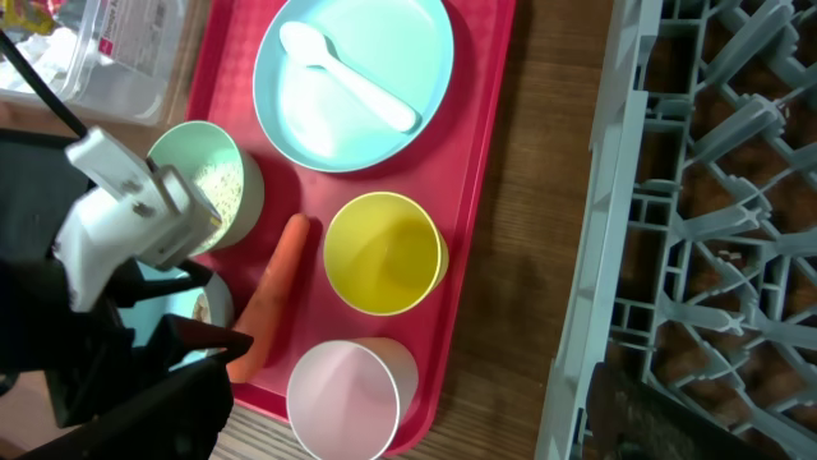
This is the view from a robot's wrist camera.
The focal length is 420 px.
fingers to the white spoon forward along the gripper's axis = 305 millimeters
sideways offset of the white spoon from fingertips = Left: 49 millimeters
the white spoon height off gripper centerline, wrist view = Up: 37 millimeters
